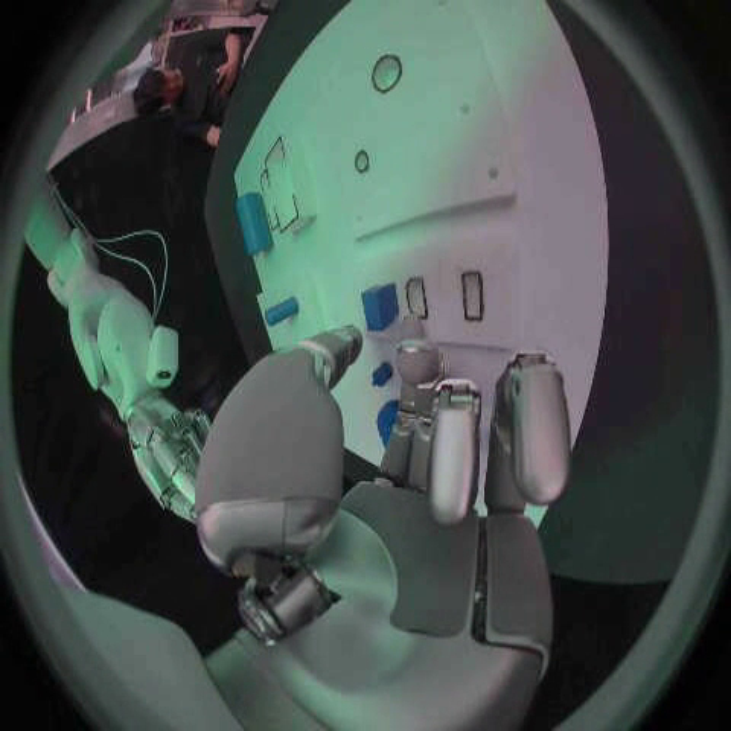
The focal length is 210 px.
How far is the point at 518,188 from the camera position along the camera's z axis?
0.072 meters

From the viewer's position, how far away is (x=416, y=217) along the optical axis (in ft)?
0.353

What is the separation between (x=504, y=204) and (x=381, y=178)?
0.074m

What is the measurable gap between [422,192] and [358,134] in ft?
0.191

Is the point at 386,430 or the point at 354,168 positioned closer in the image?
the point at 354,168

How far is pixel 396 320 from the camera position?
0.485ft

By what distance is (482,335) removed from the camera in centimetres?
11.2

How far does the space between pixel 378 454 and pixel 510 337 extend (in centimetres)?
18.4

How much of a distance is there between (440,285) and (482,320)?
30mm

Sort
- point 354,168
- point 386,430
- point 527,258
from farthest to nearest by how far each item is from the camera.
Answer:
1. point 386,430
2. point 354,168
3. point 527,258

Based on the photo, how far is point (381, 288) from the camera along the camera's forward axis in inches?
4.94

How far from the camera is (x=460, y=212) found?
9.5 cm

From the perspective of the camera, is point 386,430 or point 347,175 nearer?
point 347,175

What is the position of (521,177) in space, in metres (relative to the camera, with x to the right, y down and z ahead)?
(0.076, -0.074, 0.068)

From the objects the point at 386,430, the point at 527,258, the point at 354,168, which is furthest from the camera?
the point at 386,430

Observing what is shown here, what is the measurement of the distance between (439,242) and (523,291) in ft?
0.172

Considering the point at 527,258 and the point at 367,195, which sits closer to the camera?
the point at 527,258

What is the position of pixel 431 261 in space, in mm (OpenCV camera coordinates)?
(39, -51, 116)

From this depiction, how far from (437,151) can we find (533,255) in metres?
0.067

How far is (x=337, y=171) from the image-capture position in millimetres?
129

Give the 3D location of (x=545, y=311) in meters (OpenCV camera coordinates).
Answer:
(0.096, -0.023, 0.085)

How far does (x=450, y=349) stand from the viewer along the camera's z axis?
0.130 metres

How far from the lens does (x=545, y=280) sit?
8.0 cm
